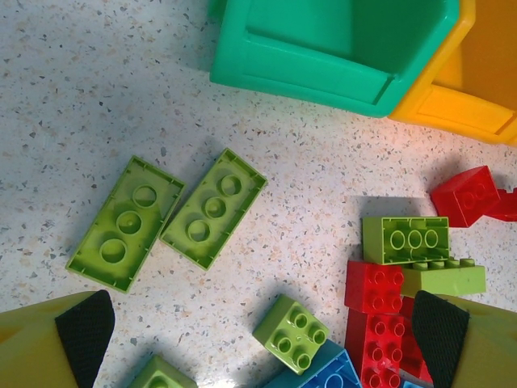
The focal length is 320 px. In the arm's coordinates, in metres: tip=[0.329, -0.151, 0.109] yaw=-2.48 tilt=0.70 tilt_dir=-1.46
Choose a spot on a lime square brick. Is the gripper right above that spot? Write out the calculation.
Lime square brick: at (289, 331)
Where the gripper would land: (198, 270)
Offset right in the picture ~ 0.051 m
Offset up in the picture ~ -0.036 m
Picture right, in the arm's axes = (cos(yaw), sin(yaw)) = (cos(-2.48), sin(-2.48)) = (-0.789, -0.614)
Picture up, in the arm's axes = (-sin(yaw), cos(yaw)) = (0.614, -0.789)
Move = offset right * picture right + offset up * picture up = 0.051 * (-0.789, -0.614) + (-0.036) * (0.614, -0.789) = (-0.062, -0.003) m
Target = tip + move = (0.329, -0.151) + (-0.062, -0.003) = (0.267, -0.154) m
Length of the move = sqrt((-0.062)**2 + (-0.003)**2) = 0.062 m
Lined up (within 0.02 m)? 0.062 >= 0.02, so no
